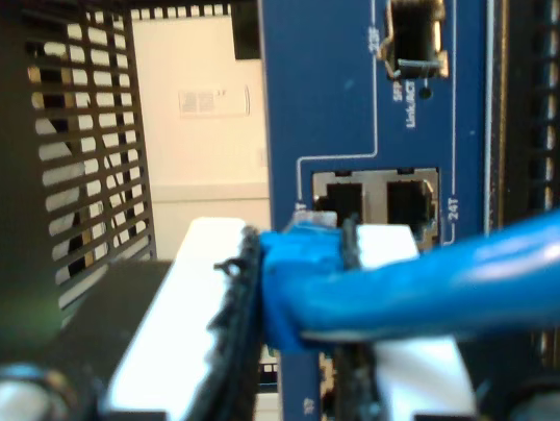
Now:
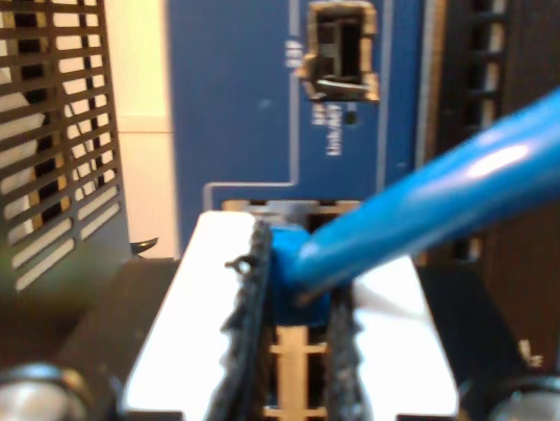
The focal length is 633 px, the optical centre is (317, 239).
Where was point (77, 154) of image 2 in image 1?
[114, 203]
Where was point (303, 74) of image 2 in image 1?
[381, 56]
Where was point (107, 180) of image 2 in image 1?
[139, 231]
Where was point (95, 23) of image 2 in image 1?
[127, 83]
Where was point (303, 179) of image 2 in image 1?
[383, 150]
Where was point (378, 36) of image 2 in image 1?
[447, 19]
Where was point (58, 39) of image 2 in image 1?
[96, 95]
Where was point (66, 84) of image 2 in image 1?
[104, 137]
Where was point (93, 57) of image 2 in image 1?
[125, 114]
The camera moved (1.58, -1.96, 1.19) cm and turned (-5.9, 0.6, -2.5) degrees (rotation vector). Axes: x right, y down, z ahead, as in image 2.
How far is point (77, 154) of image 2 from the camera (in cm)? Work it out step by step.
Same point in image 1: (114, 203)
Lens distortion: small
Without the rotation = (114, 203) rotated by (5.9, -0.6, 2.5) degrees = (107, 128)
Shift in x = 107 − 77 = 30 px
Pixels from centre = 107 − 317 = -210 px
Depth = (focal length × move right − pixels from centre × move ahead) ÷ shift = (633 × 1.58 − (-210) × 1.19) ÷ 30 = (1000.14 − (-249.9)) ÷ 30 = 1250.04 ÷ 30 = 41.7 cm
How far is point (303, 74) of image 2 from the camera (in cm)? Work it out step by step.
Same point in image 1: (381, 56)
Lens distortion: small
Without the rotation = (381, 56) rotated by (5.9, -0.6, 2.5) degrees = (386, -14)
Shift in y = -14 − 74 = -88 px
Pixels from centre = -14 − 239 = -253 px
Depth = (focal length × move down − pixels from centre × move ahead) ÷ shift = (633 × (-1.96) − (-253) × 1.19) ÷ (-88) = (-1240.68 − (-301.07)) ÷ (-88) = -939.61 ÷ (-88) = 10.7 cm
